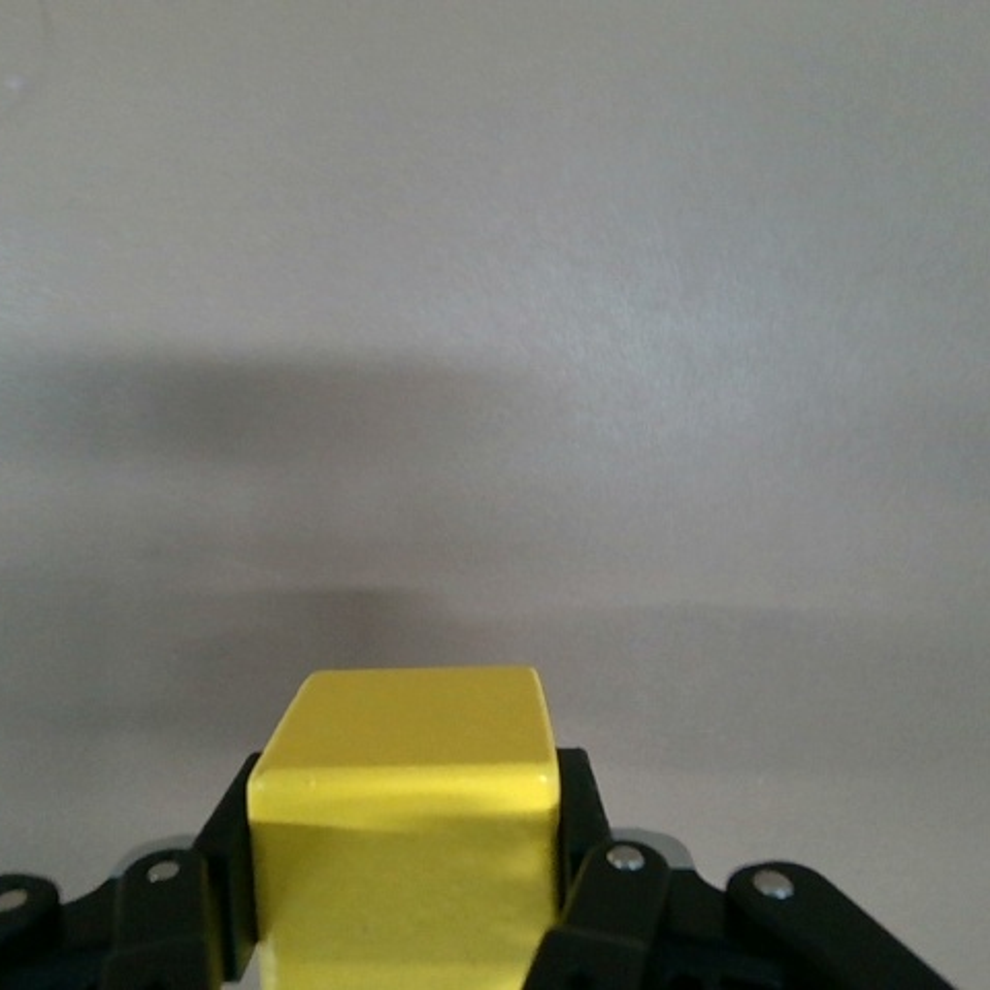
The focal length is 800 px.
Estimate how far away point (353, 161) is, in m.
0.231
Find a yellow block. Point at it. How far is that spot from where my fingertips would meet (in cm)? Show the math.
Where the fingertips would meet: at (416, 788), depth ≈ 16.4 cm
Yellow block: at (403, 784), depth ≈ 12.4 cm
Ahead = object depth − fingertip depth = 12.4 − 16.4 = -4.0 cm
Right of the fingertips ≈ 0.1 cm
Down from the fingertips ≈ -1.5 cm
Total distance = √(ahead² + right² + down²) = √((-4.0)² + 0.1² + (-1.5)²) = 4.3 cm
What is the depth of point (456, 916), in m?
0.126
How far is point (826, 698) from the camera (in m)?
0.256
